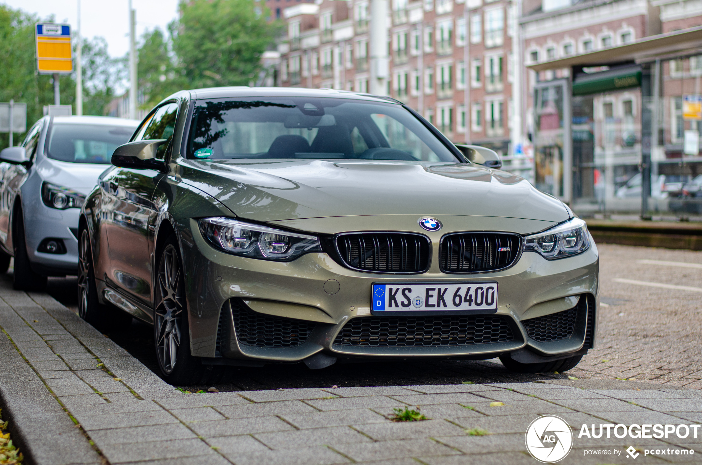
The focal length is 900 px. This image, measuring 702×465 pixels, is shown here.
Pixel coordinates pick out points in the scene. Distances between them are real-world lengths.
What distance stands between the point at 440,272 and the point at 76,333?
103 inches

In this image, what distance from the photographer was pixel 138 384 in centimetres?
386

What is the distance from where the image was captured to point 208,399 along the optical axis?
3.53 m

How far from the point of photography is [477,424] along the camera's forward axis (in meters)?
3.11

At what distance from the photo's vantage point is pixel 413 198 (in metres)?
4.07

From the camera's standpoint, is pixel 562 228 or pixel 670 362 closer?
pixel 562 228

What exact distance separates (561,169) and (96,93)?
5532 centimetres

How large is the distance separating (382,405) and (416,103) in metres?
67.0

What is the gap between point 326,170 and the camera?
4.45m

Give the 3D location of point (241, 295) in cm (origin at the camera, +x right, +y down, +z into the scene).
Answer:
(-46, 26, 378)

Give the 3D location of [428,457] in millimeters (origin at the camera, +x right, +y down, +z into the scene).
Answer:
(233, 676, 2713)

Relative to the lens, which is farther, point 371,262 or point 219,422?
point 371,262

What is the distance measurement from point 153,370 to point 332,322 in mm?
1415

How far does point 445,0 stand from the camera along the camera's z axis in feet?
215

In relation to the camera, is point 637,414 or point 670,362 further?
point 670,362

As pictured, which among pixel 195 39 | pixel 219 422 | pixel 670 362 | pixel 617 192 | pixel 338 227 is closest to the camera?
pixel 219 422

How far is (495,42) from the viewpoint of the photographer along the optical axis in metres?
61.3

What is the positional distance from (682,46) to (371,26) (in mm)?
5418

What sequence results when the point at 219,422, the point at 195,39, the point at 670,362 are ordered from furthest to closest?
the point at 195,39 → the point at 670,362 → the point at 219,422

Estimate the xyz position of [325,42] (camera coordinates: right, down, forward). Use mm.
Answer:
(-2225, -16490, 78438)

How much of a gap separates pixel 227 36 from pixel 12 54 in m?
19.9

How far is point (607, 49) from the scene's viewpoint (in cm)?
1598

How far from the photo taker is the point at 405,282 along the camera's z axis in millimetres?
3824
